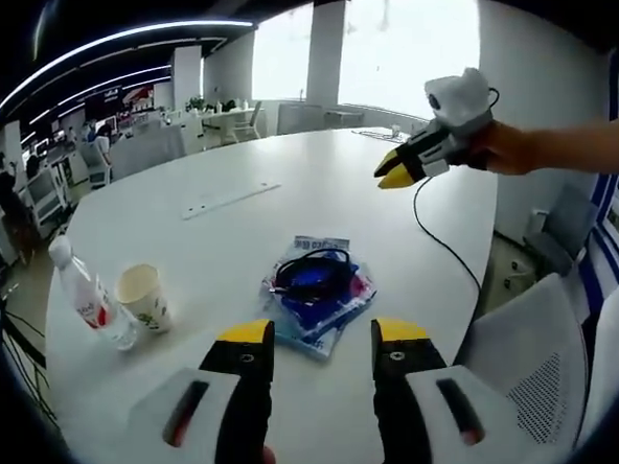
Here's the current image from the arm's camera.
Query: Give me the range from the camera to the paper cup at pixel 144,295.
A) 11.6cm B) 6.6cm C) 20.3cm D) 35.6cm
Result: C
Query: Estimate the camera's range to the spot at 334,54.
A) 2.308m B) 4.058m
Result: A
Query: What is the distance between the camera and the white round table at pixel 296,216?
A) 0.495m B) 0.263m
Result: A
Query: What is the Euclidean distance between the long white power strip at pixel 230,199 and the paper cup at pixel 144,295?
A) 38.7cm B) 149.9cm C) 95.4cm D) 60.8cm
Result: A
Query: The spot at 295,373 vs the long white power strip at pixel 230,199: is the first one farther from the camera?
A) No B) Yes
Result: A
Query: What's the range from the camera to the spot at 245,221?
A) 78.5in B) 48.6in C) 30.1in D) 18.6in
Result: D
